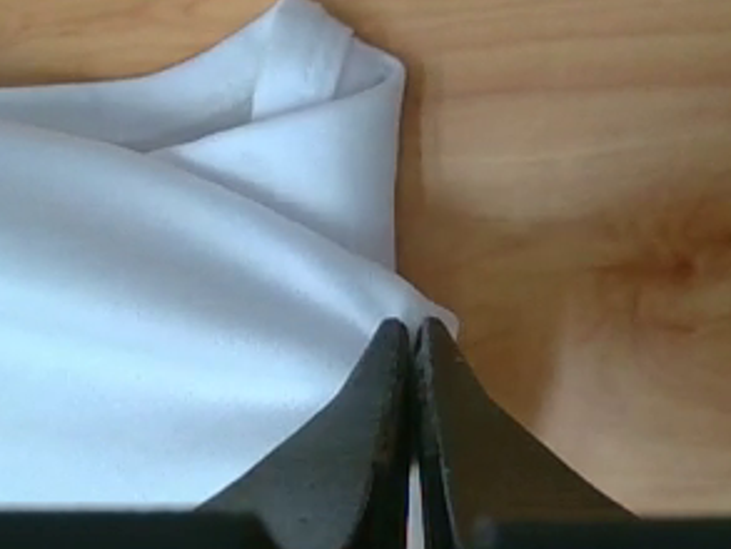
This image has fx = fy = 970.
From the camera's point of view, is the spot at (659,190) more than 70 mm away? Yes or no?
yes

From the camera's point of view, is the spot at (11,18) more than 100 mm away? Yes or no?
yes

From the camera's point of view, is the spot at (168,295) more than 110 mm away? Yes or no?
yes

